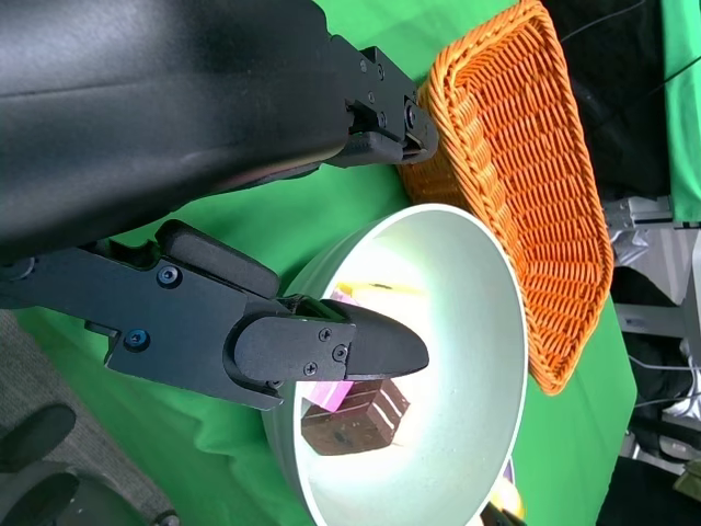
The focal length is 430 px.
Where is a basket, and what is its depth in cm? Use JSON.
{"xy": [509, 163], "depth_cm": 42.7}
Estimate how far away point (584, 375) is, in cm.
60.2
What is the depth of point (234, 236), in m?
0.260
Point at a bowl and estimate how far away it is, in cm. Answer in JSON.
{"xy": [434, 477], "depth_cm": 29.5}
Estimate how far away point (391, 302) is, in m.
0.315
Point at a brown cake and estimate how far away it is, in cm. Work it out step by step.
Location: (366, 421)
Edge pixels: (350, 390), (362, 452)
Apparent size = √((362 - 350)² + (452 - 390)²) = 63 px
True size ≈ 3.8 cm
Depth = focal length · true size / apparent size = 430 · 3.8 / 63 = 25.9 cm
